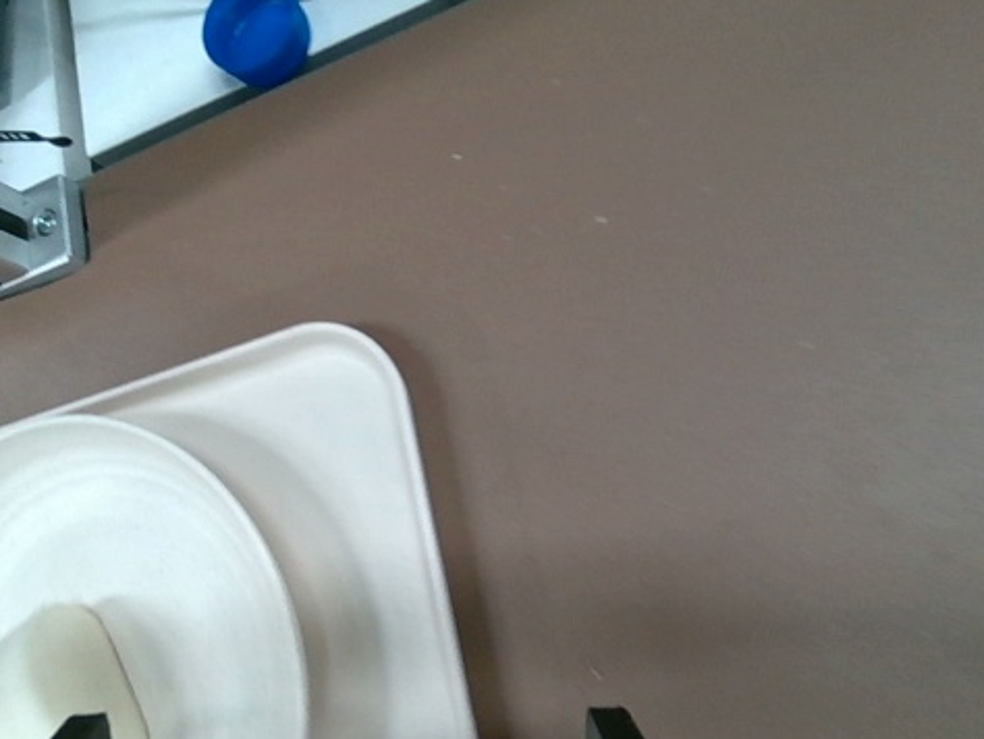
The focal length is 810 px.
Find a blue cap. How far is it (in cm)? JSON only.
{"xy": [254, 25], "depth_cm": 30.4}
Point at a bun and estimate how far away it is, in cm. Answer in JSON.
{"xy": [46, 683], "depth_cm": 25.9}
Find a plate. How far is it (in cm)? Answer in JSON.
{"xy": [223, 565], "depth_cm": 28.6}
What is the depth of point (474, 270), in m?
0.270
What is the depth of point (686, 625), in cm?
23.1
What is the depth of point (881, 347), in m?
0.222
